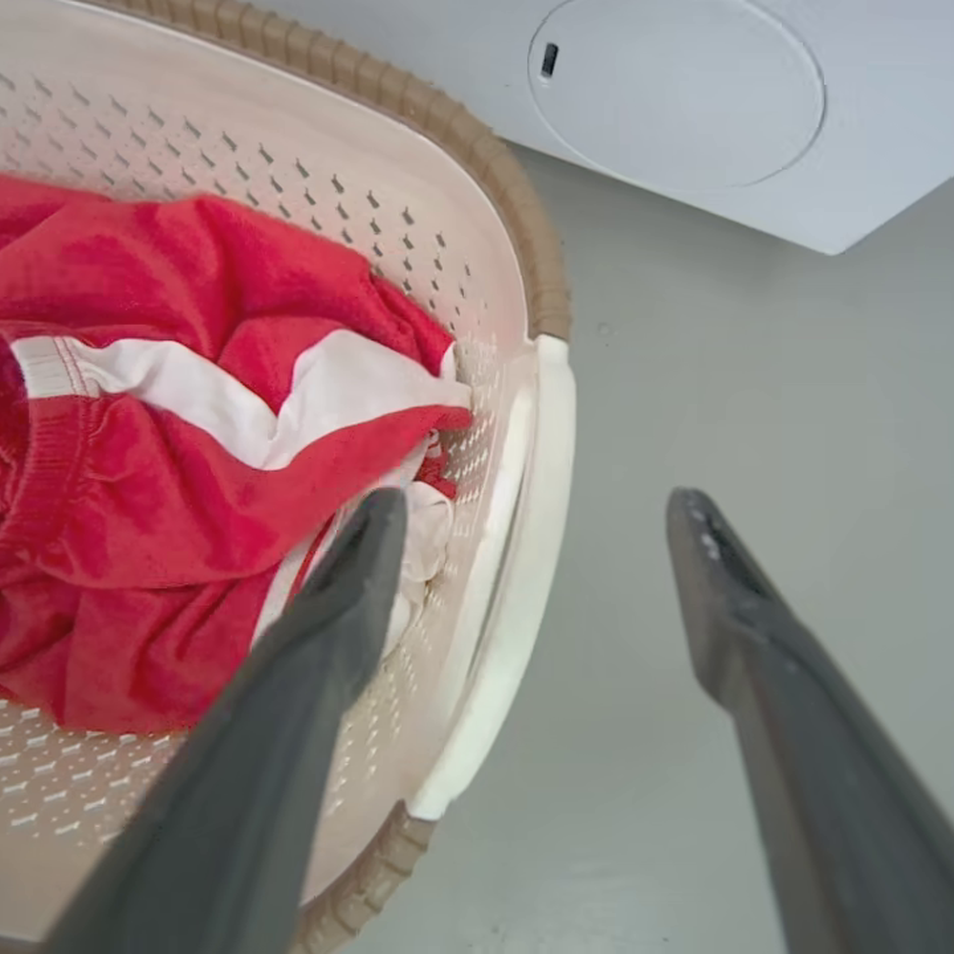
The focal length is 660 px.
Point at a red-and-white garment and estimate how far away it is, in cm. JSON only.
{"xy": [35, 475], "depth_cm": 22.6}
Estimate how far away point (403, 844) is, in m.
0.15
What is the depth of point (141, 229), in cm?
24.6
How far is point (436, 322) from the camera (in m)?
0.27
